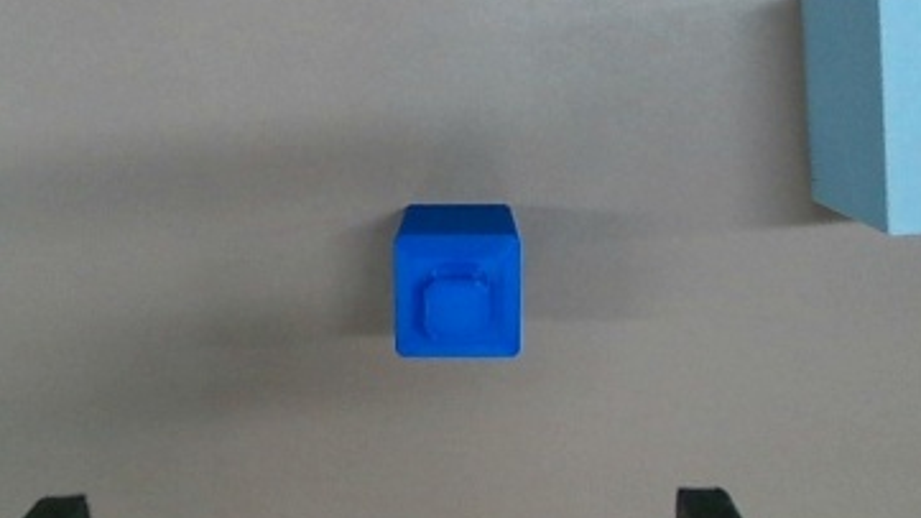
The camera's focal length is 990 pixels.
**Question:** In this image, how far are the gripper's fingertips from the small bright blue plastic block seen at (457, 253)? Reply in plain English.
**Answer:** The separation between the fingertips and the small bright blue plastic block seen at (457, 253) measures 20.0 cm.

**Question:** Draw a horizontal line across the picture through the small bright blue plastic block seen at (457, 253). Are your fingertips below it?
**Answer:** Yes.

